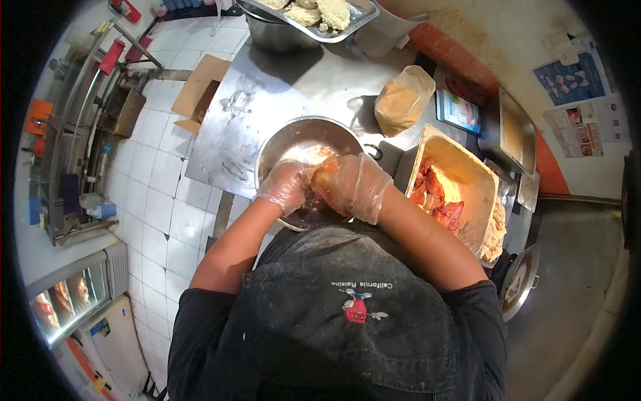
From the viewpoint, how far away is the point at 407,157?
0.527 m

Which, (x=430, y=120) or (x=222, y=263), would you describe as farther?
(x=430, y=120)

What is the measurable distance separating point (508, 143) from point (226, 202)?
165.8 centimetres

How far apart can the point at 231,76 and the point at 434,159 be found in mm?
628

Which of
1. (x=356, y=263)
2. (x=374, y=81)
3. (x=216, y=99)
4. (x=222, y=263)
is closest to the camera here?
(x=356, y=263)

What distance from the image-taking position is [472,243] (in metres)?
0.486

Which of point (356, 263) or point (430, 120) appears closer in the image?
point (356, 263)

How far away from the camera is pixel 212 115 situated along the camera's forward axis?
0.452 m

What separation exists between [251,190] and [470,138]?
2.459 ft

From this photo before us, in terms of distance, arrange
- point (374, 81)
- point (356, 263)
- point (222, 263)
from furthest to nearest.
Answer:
1. point (374, 81)
2. point (222, 263)
3. point (356, 263)

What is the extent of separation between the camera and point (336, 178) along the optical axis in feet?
1.092

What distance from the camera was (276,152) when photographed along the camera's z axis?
0.451 metres

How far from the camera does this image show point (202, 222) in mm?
1285

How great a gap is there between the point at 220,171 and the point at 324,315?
0.434m

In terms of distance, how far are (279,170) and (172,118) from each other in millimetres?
1456

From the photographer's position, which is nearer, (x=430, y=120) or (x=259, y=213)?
(x=259, y=213)

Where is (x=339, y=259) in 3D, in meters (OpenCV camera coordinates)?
(0.017, 0.078, 0.269)

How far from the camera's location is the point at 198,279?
309 mm

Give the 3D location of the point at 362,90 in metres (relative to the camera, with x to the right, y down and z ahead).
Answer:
(0.104, -0.324, 0.528)

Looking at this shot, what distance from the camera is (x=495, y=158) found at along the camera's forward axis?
0.618 m

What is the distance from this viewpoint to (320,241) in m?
0.342

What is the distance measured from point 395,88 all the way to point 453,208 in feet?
1.253

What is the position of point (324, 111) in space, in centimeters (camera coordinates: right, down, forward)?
(-0.7, -23.9, 50.3)
